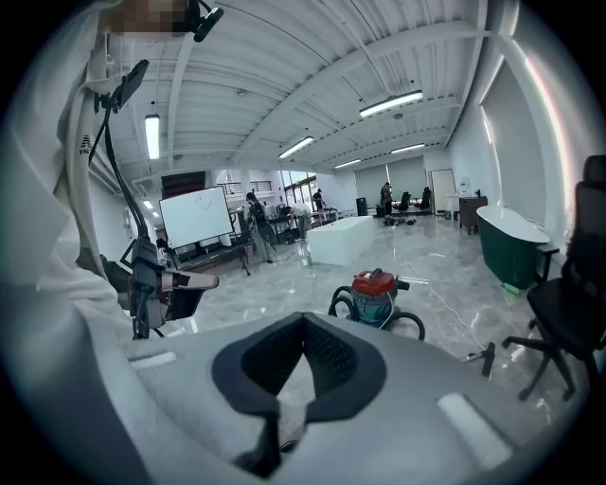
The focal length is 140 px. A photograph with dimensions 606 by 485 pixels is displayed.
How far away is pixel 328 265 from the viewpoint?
7.416ft

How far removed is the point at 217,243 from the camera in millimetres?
4086

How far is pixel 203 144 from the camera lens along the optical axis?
7.969 ft

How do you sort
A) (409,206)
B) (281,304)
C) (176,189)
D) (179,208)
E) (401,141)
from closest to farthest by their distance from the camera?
(281,304) < (179,208) < (176,189) < (401,141) < (409,206)

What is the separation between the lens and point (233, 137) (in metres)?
2.638

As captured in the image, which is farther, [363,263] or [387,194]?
[387,194]

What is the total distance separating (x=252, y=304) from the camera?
5.144 feet

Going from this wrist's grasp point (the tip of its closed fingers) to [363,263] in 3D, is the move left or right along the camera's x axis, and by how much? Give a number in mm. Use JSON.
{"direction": "right", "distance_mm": 911}

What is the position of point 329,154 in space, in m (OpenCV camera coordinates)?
(1.031, -3.345, 5.005)

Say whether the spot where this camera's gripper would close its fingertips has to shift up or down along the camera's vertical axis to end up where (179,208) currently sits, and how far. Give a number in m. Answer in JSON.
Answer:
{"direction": "up", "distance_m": 0.612}

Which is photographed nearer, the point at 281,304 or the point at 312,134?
the point at 281,304

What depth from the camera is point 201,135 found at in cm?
213.0

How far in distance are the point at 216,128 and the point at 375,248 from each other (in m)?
3.901

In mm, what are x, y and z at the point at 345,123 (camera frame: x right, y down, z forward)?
(1028, -2894, 2861)

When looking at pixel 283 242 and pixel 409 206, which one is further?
pixel 409 206

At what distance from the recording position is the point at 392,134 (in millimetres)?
3438

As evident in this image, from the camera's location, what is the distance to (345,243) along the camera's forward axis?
2025 mm

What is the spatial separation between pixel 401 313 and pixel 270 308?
1231 millimetres

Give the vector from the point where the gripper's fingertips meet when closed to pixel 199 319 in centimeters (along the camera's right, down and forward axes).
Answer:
(-122.4, 88.0, 123.4)

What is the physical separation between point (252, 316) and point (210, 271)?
8.105ft

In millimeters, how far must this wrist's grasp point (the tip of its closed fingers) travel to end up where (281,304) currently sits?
1543

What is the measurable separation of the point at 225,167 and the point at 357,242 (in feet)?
12.914

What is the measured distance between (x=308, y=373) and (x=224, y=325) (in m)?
1.014

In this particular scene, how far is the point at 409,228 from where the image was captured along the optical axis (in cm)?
336.4

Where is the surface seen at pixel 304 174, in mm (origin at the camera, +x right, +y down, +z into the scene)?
(42, -2805, 5720)

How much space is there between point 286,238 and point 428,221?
474.8 centimetres

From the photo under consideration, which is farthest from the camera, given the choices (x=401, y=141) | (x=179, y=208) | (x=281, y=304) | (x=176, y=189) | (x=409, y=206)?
(x=409, y=206)
